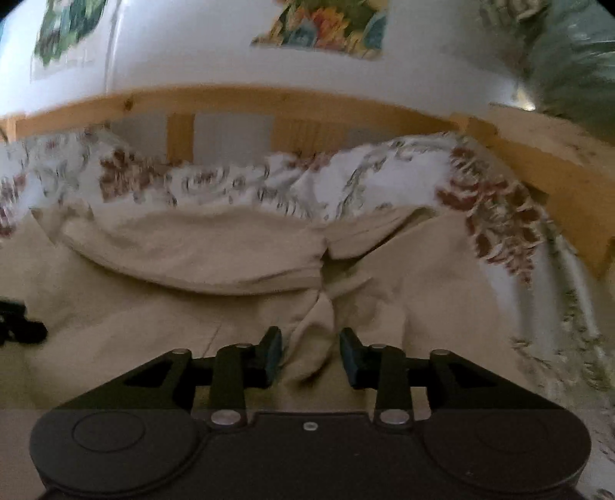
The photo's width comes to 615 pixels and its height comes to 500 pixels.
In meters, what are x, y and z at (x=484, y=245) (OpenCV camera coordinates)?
(0.165, -0.018, 0.240)

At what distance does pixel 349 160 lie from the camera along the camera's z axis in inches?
14.14

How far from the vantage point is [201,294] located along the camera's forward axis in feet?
0.557

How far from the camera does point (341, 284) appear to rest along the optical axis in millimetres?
210

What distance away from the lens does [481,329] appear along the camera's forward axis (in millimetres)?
166

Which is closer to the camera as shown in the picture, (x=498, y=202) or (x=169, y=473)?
(x=169, y=473)

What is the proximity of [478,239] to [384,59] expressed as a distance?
0.412 meters

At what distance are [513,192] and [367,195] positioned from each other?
0.193m

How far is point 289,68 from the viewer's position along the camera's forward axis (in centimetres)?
43.6

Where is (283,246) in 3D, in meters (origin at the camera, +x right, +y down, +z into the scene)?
(-0.021, -0.013, 0.205)

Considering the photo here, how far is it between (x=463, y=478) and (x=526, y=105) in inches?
29.20

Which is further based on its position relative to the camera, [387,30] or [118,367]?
[387,30]

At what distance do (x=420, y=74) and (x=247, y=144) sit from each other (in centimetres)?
36.5

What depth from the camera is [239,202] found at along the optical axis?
31.3 cm

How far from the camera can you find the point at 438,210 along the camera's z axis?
0.811 ft

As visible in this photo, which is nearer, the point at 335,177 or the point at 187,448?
the point at 187,448

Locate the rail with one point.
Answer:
(557, 169)

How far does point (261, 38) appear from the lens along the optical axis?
0.402 meters
